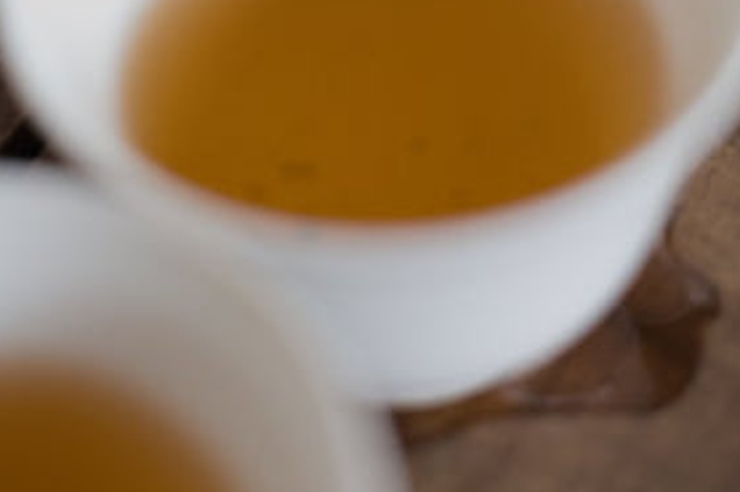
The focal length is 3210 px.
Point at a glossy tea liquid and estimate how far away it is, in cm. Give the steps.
Pixel: (392, 54)
Opposite edges: (126, 75), (653, 38)
Size in the image = √((653 − 126)² + (75 − 38)²) = 528 px
Actual size ≈ 4.7 cm
Distance from the camera = focal length × actual size ÷ size in the image = 3210 × 4.7 ÷ 528 = 28.6 cm
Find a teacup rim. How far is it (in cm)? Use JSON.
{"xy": [440, 230], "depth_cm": 23.9}
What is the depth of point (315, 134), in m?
0.281
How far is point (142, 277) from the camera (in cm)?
24.0
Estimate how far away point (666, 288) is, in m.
0.283
